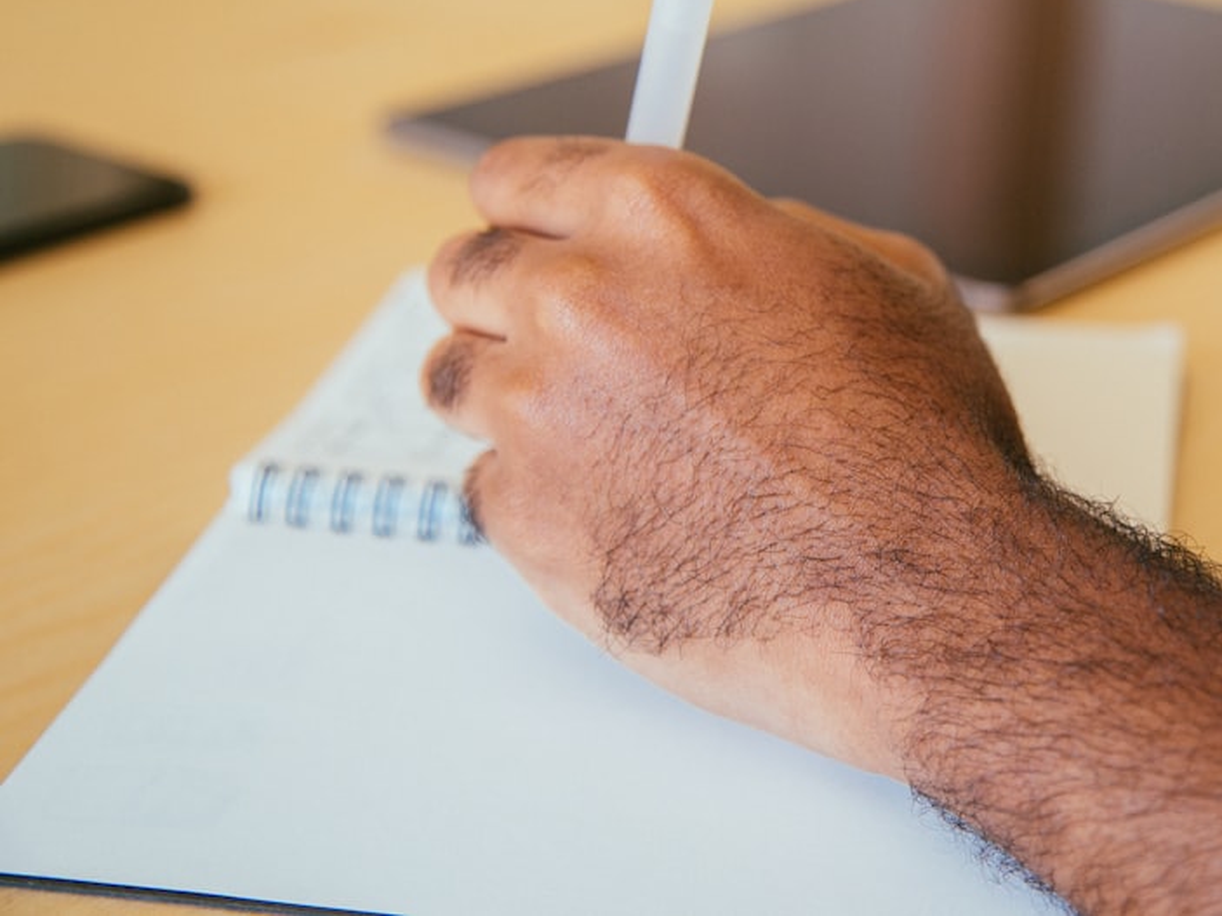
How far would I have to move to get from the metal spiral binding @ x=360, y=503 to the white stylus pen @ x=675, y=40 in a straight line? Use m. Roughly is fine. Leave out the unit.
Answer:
0.11
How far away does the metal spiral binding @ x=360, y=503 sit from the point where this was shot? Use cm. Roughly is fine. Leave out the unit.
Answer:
54
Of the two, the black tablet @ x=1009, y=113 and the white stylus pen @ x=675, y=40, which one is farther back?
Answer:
black tablet
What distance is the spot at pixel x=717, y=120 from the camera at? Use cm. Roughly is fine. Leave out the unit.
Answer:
75
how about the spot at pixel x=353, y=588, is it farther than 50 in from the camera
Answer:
Nope
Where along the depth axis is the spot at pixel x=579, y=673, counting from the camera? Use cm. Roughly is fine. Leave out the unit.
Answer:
51
